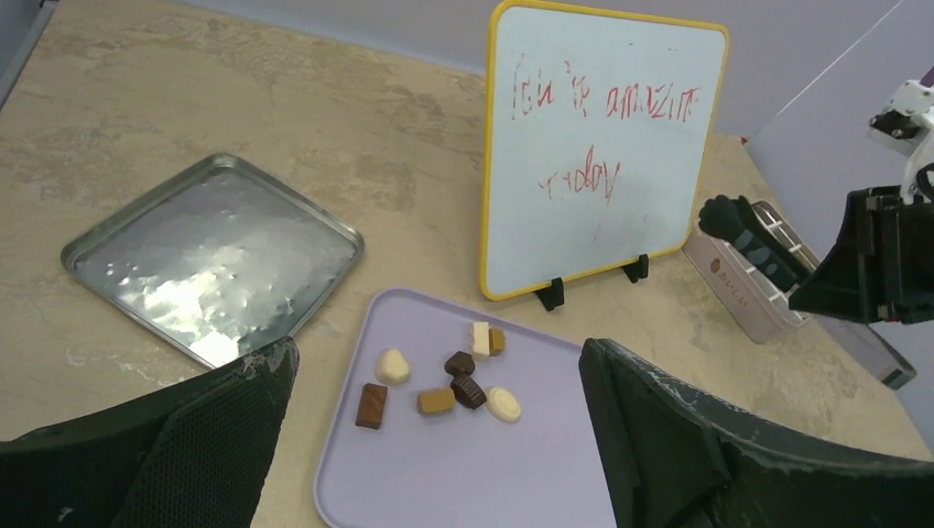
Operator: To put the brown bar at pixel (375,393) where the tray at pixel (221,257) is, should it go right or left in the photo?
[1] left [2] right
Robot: [1]
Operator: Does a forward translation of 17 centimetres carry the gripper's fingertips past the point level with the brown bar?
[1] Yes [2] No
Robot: [1]
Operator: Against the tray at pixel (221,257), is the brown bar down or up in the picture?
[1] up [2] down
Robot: [2]
